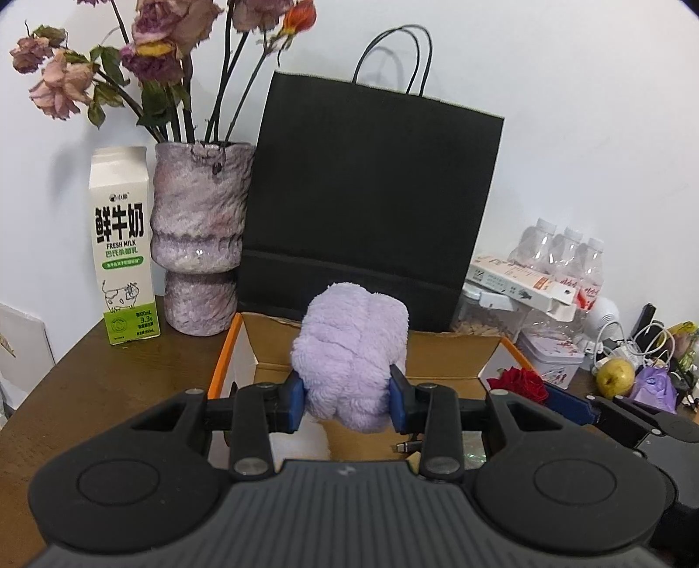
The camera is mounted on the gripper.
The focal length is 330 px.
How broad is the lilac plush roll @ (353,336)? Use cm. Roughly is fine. I'd say 4 centimeters.
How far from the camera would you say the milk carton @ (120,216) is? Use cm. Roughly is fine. It's about 28 centimeters away.
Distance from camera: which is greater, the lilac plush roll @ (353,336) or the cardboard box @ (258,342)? The cardboard box, by depth.
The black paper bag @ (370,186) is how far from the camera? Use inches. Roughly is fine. Its depth is about 13 inches.
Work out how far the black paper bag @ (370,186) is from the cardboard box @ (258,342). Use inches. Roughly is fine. approx 8 inches
